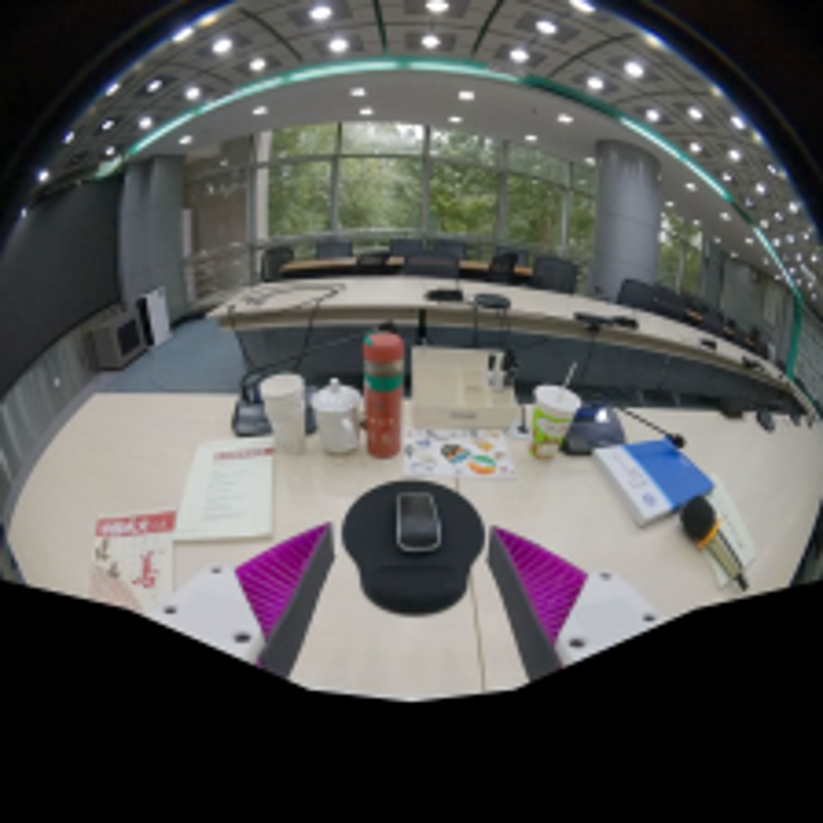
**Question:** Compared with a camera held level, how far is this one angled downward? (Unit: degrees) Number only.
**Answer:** 33

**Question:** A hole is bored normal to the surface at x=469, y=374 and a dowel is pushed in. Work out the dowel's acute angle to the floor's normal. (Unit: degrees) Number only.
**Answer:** 33

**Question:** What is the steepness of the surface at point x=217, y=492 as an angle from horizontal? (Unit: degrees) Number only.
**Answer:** 1

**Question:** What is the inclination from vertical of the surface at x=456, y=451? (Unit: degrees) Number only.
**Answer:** 89

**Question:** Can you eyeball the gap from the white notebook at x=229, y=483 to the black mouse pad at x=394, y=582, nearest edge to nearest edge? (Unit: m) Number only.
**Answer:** 0.11

